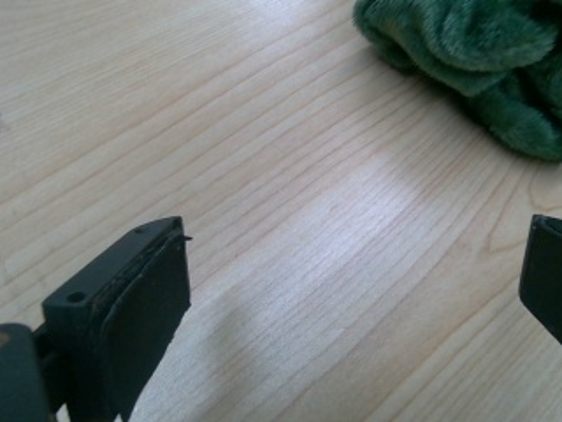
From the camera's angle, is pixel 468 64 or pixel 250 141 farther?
pixel 250 141

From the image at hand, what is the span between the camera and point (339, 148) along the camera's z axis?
15.4cm

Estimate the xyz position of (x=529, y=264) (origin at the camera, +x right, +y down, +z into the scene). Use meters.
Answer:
(0.059, 0.013, 0.086)

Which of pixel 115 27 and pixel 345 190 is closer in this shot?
pixel 345 190

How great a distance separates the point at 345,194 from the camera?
0.145m

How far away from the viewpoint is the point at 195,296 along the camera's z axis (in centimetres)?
13.2

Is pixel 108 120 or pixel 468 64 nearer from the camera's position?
pixel 468 64

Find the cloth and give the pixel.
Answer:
(520, 71)

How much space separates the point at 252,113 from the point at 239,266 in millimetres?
67

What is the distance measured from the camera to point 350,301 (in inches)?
5.02

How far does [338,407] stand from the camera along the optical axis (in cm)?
11.4

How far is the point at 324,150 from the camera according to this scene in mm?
154

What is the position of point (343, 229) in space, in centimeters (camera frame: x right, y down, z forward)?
(2.3, 0.7, 13.9)

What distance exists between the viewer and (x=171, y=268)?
0.277 feet

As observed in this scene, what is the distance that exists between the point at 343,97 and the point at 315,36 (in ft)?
0.130

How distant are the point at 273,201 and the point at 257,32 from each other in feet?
0.299

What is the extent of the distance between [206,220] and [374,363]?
7.7 cm

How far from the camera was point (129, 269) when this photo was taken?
7.1 cm
